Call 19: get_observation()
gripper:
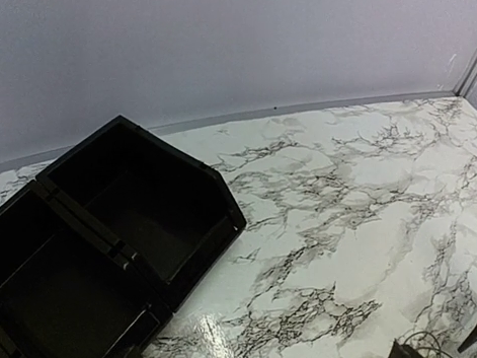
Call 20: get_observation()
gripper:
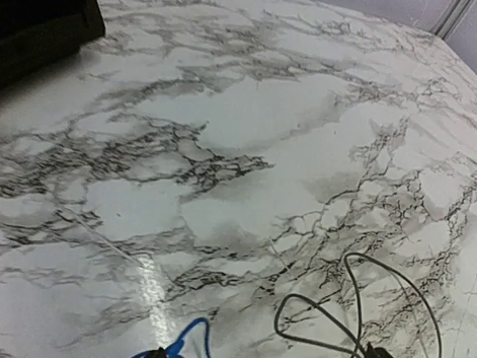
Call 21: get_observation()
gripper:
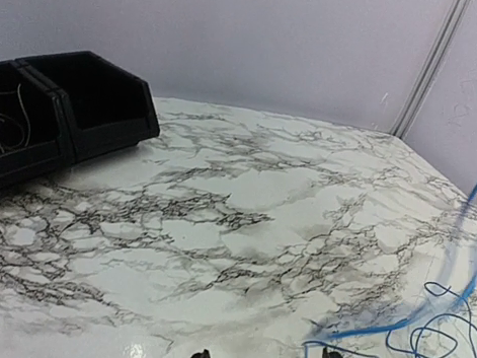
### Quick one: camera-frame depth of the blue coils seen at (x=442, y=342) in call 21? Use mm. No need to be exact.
About 273 millimetres.

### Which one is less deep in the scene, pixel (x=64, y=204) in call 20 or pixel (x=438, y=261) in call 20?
Pixel (x=64, y=204) in call 20.

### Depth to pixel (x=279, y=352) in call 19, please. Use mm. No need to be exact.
About 290 millimetres.

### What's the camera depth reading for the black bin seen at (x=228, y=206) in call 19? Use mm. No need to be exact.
About 335 millimetres.

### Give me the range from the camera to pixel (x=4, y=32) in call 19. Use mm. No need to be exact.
About 303 millimetres.

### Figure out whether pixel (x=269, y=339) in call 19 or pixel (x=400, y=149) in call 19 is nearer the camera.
Pixel (x=269, y=339) in call 19.

